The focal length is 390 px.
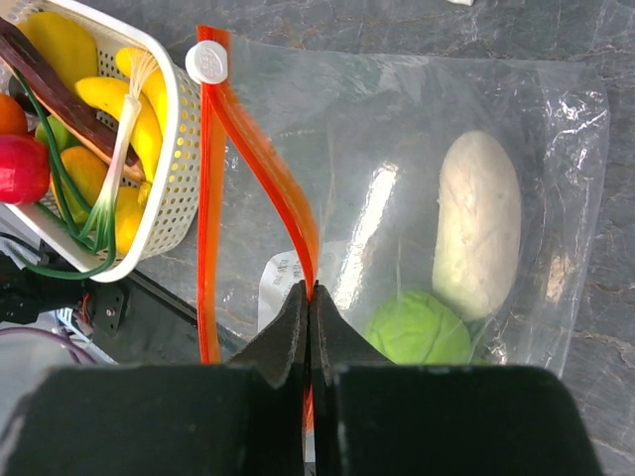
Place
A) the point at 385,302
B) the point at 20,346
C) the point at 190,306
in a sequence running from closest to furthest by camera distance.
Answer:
1. the point at 385,302
2. the point at 190,306
3. the point at 20,346

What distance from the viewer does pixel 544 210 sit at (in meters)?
0.273

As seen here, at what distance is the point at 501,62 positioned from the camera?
279 mm

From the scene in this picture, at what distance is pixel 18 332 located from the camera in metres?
0.637

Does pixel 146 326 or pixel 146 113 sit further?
pixel 146 326

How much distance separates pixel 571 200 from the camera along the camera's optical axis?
26.5 cm

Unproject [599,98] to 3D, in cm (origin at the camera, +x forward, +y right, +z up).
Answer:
(25.4, 18.8, 9.3)

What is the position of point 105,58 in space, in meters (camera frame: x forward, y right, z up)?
(0.475, -0.260, 0.224)

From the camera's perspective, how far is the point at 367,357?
0.081 meters

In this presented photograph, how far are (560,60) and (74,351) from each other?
2.153ft

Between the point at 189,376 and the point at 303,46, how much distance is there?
372 millimetres

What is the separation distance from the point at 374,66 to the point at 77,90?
0.304m

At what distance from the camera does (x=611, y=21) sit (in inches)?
9.78

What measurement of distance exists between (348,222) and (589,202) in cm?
17.7

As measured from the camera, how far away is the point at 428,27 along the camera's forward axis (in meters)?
0.302

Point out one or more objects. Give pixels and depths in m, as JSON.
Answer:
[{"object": "bag", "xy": [397, 129], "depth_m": 0.316}, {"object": "desk", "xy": [417, 29], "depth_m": 0.306}]

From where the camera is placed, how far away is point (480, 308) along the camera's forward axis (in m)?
0.257

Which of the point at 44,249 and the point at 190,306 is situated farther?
the point at 44,249
